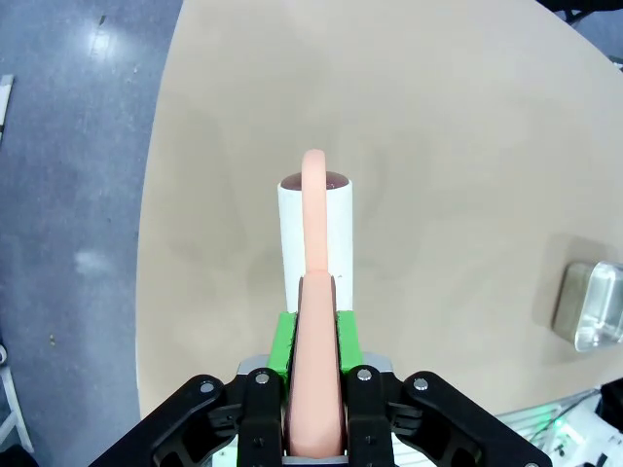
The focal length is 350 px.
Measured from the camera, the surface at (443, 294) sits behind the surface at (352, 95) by 5.0 cm.
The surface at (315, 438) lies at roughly 8.9 cm from the camera.
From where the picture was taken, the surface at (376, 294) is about 34.1 cm away.
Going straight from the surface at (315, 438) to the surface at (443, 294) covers 30.6 cm.
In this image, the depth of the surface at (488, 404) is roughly 40.4 cm.
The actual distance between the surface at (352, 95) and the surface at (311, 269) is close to 20.8 cm.
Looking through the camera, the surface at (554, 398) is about 44.6 cm away.
